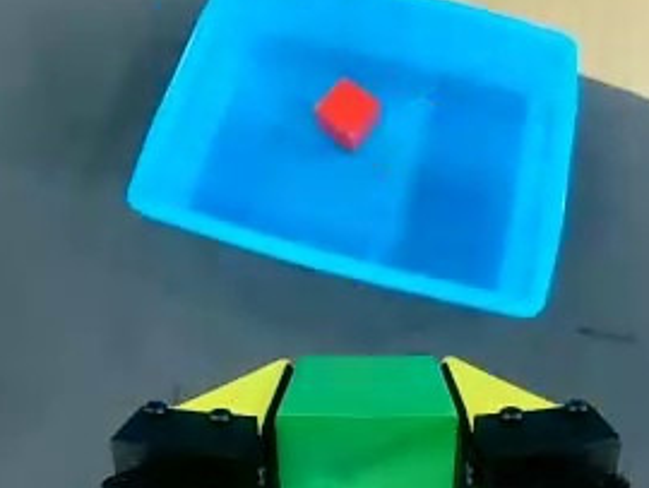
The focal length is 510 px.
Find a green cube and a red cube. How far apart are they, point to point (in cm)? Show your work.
Green cube: at (364, 455), depth ≈ 8.7 cm
Red cube: at (349, 109), depth ≈ 30.8 cm
Difference across the image ≈ 9.9 cm
Depth difference = 30.8 - 8.7 = 22.1 cm
Total distance = √(difference across the image² + depth difference²) = √(9.9² + 22.1²) = 24.2 cm
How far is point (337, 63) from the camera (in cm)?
34.7
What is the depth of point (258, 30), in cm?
34.0
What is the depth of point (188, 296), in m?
0.304
